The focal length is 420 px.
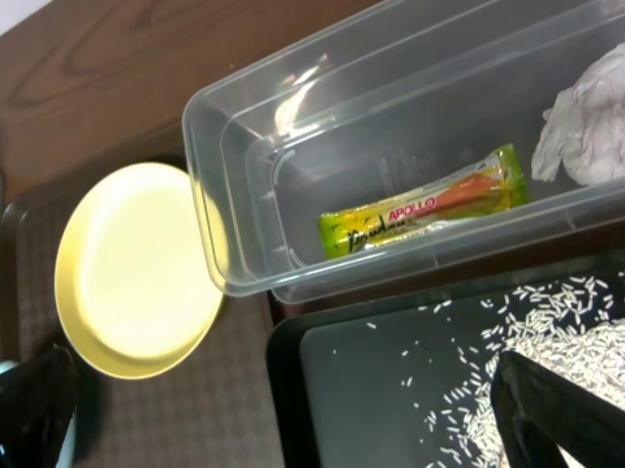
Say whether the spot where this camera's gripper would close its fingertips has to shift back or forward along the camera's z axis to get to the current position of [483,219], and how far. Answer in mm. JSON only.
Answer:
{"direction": "forward", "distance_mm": 130}

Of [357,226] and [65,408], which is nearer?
[65,408]

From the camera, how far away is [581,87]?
27.2 cm

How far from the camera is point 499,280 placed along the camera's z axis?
0.281 meters

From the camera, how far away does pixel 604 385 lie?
0.256m

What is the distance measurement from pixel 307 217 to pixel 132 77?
25.1 cm

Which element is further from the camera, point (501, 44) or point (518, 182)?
point (501, 44)

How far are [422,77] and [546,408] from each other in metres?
0.273

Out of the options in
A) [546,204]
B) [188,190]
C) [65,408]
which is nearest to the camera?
[65,408]

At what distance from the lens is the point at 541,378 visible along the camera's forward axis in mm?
86

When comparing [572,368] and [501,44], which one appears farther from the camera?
[501,44]

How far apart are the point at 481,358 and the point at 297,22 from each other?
0.303 metres

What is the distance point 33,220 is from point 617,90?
0.513 m

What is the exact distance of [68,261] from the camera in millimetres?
388

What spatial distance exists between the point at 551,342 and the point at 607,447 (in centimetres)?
22.3

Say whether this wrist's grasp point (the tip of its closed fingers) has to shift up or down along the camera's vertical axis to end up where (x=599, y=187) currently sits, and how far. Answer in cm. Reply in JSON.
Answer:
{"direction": "up", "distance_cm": 5.7}

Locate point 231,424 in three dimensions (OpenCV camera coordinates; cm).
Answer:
(-6.4, 14.8, 32.4)

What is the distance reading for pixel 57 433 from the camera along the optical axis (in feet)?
0.271

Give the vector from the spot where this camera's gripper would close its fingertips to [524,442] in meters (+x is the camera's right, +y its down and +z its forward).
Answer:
(0.051, 0.008, -0.005)

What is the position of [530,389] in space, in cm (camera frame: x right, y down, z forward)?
(4.3, 3.1, 8.8)

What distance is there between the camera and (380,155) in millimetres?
320

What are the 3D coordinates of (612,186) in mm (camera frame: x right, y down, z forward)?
(143, -23, 212)

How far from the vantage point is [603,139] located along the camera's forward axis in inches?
10.12

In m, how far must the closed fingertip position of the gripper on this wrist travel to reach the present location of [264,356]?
0.238

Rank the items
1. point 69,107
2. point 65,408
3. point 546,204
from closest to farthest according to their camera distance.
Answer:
point 65,408 → point 546,204 → point 69,107

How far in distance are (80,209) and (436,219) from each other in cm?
32.0

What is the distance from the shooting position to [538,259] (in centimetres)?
27.9
